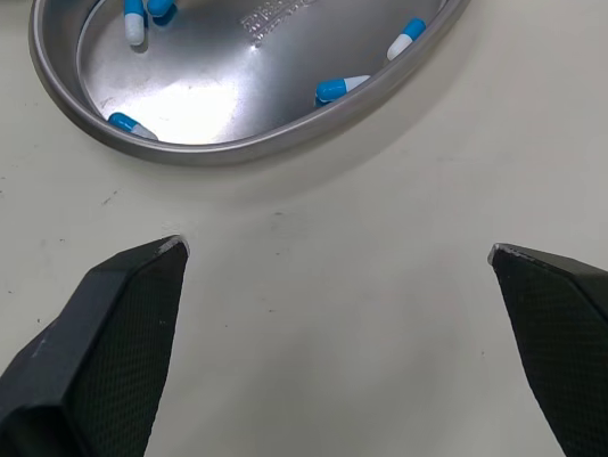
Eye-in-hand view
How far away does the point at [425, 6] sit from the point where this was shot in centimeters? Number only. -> 18.0
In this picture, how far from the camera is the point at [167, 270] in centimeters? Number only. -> 9.0
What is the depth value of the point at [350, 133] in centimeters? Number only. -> 16.6
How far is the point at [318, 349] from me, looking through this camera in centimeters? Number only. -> 13.8
